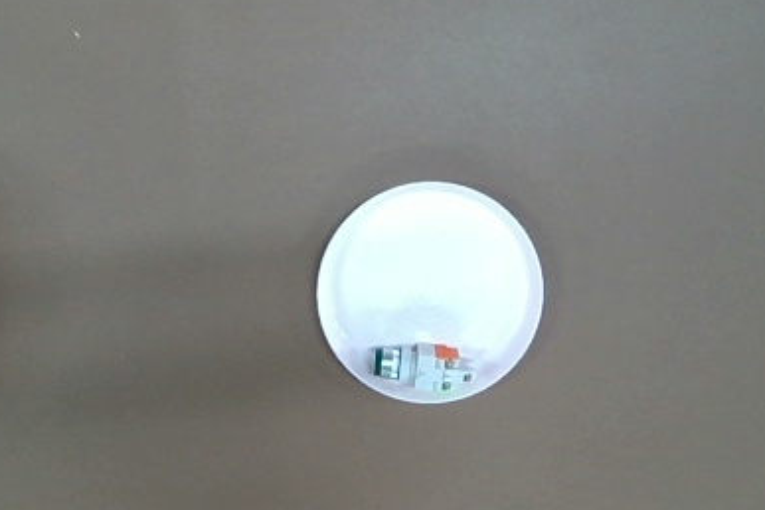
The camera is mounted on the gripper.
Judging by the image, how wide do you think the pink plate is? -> around 18.8 cm
